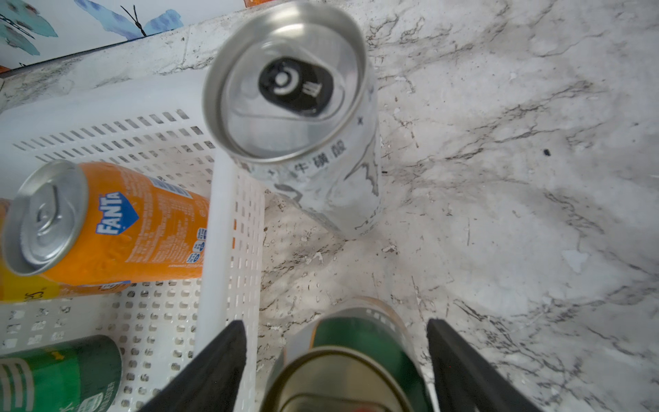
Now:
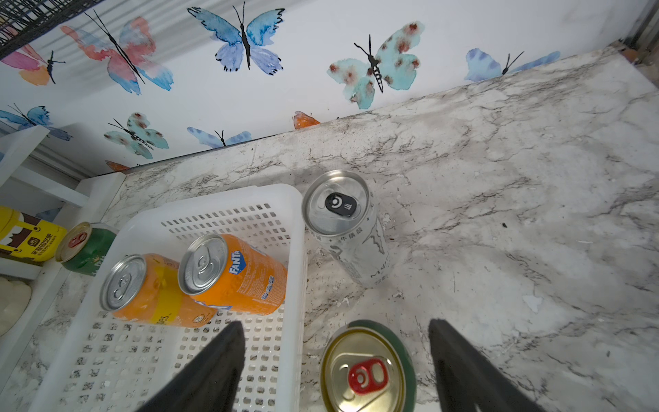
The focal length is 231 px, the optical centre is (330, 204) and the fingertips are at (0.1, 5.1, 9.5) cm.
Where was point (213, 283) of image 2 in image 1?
[64, 253]
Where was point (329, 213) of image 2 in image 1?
[268, 108]
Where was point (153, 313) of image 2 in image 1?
[5, 292]
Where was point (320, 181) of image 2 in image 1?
[250, 37]
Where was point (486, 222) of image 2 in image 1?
[520, 149]
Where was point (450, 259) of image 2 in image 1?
[465, 200]
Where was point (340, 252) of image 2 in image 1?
[299, 198]
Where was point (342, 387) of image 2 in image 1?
out of view
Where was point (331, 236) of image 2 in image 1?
[272, 161]
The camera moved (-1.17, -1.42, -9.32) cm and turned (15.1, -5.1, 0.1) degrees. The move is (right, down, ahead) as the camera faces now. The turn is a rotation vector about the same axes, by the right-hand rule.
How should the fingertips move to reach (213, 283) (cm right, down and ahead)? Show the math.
Same point in image 1: (64, 253)
Lens distortion: small
With the camera's turn undone = (64, 253) rotated by (-15.1, 5.1, -0.1) degrees = (87, 314)
Shift in x = 87 - 213 = -126 px
Pixels from centre = 87 - 330 = -243 px
Depth = (focal length * move right - pixels from centre * move ahead) / shift = (231 * (-1.17) - (-243) * (-9.32)) / (-126) = (-270.27 - 2264.76) / (-126) = -2535.03 / (-126) = 20.1 cm
Right of the camera ~ -10.3 cm
Down from the camera ~ 6.4 cm
From the fingertips = (right, down, depth) - fingertips = (-10.3, 6.4, 20.1) - (0.1, 5.1, 9.5) = (-10.4, 1.3, 10.6) cm
Between the fingers? no
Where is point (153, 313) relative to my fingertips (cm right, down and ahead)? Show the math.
Same point in image 1: (5, 292)
Lens distortion: small
With the camera's turn undone = (5, 292) rotated by (-15.1, 5.1, -0.1) degrees = (21, 356)
Shift in x = 21 - 153 = -132 px
Pixels from centre = 21 - 330 = -309 px
Depth = (focal length * move right - pixels from centre * move ahead) / shift = (231 * (-1.17) - (-309) * (-9.32)) / (-132) = (-270.27 - 2879.88) / (-132) = -3150.15 / (-132) = 23.9 cm
Right of the camera ~ -18.4 cm
Down from the camera ~ 10.5 cm
From the fingertips = (right, down, depth) - fingertips = (-18.4, 10.5, 23.9) - (0.1, 5.1, 9.5) = (-18.5, 5.4, 14.4) cm
Between the fingers? no
